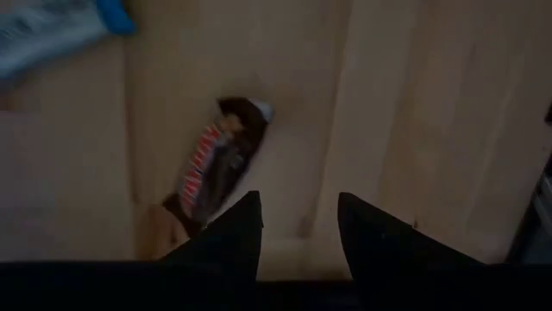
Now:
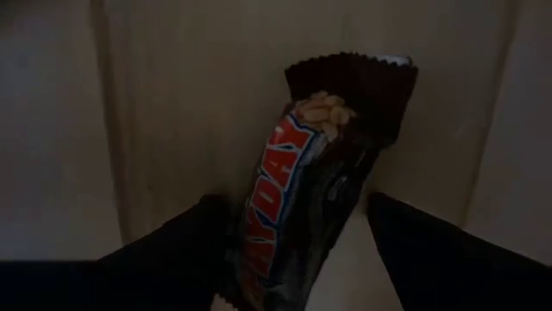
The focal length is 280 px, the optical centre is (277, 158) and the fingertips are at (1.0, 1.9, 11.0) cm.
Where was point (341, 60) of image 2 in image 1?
[243, 102]
